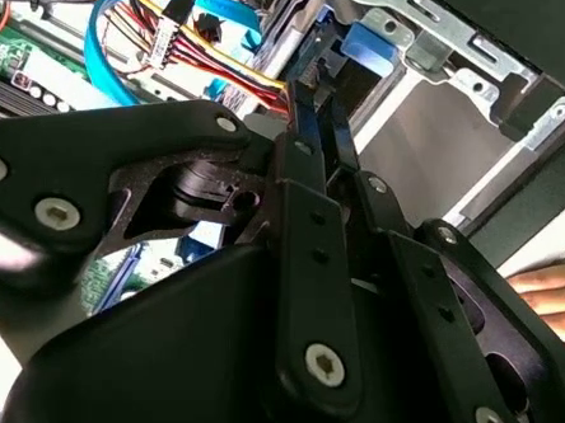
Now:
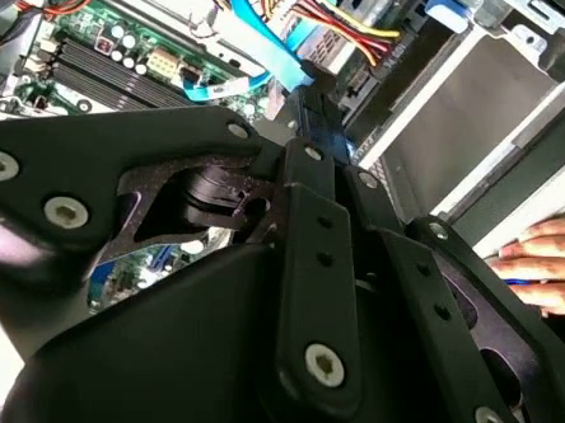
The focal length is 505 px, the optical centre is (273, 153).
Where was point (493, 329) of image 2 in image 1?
on the gripper
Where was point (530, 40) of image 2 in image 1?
[477, 87]
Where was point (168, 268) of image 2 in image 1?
hidden
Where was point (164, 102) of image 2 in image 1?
hidden
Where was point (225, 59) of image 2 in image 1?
[162, 96]
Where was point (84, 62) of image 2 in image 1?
[0, 98]
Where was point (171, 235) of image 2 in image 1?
on the gripper
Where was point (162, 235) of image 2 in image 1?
on the gripper
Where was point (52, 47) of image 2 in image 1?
out of view
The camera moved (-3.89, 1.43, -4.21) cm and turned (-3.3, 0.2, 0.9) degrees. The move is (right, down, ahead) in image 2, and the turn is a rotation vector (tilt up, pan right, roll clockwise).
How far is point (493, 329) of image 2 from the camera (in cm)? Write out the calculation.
In image 1: it moves with the camera, so can't triangulate
Estimated depth: about 10.4 cm
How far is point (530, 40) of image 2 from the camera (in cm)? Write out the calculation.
In image 1: (477, 87)
Lens distortion: small
With the camera's turn undone = (477, 87) rotated by (3.3, -0.2, -0.9) degrees = (476, 54)
Shift in x = 476 - 530 = -54 px
Pixels from centre = 476 - 273 = 203 px
Depth = (focal length * move right - pixels from centre * move ahead) / shift = (505 * (-3.89) - 203 * (-4.21)) / (-54) = (-1964.45 - (-854.63)) / (-54) = -1109.82 / (-54) = 20.6 cm
